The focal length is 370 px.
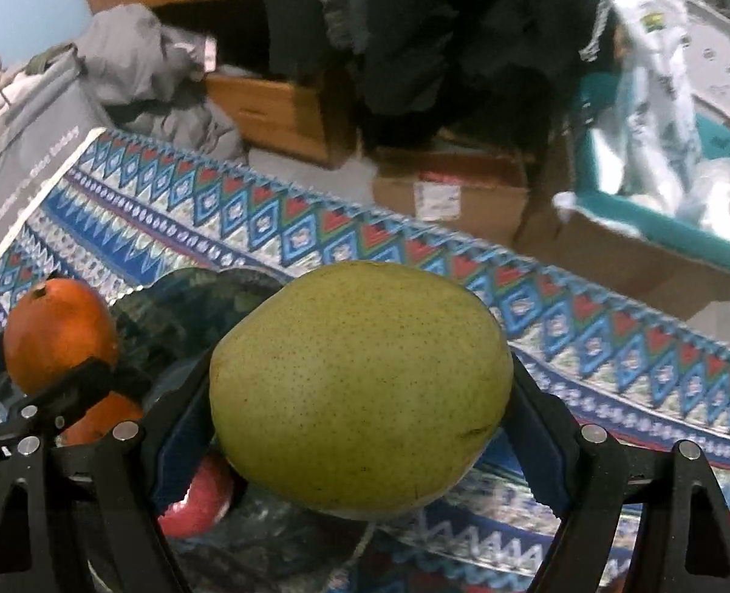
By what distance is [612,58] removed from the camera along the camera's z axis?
385mm

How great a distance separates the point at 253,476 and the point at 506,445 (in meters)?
0.166

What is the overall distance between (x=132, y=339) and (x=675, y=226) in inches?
21.93

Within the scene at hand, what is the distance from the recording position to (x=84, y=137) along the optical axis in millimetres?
390

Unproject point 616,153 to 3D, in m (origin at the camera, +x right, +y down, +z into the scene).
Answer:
(0.331, -0.177, 0.384)

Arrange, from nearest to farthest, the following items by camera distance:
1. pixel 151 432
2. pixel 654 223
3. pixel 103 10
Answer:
1. pixel 151 432
2. pixel 654 223
3. pixel 103 10

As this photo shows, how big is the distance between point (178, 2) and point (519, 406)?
0.895 m

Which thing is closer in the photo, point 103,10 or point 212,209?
point 212,209

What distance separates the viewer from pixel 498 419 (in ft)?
0.308

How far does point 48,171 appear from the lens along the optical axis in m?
0.364

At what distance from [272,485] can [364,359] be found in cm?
4.2

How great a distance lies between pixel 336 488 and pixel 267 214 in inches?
10.29

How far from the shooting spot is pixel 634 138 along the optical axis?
1.115 ft

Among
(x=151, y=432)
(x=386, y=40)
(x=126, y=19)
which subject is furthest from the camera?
(x=126, y=19)

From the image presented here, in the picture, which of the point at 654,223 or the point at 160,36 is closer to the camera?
the point at 654,223

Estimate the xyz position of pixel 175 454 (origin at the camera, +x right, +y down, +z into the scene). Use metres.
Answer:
(-0.045, 0.039, 0.076)

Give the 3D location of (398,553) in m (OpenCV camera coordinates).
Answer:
(0.019, 0.144, 0.172)

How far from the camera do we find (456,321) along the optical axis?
0.302 ft

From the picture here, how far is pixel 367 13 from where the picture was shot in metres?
0.357

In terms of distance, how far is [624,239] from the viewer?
1.176 ft

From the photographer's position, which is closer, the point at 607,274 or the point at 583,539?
the point at 583,539

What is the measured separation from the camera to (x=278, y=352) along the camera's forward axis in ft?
0.283

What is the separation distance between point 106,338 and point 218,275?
163 mm
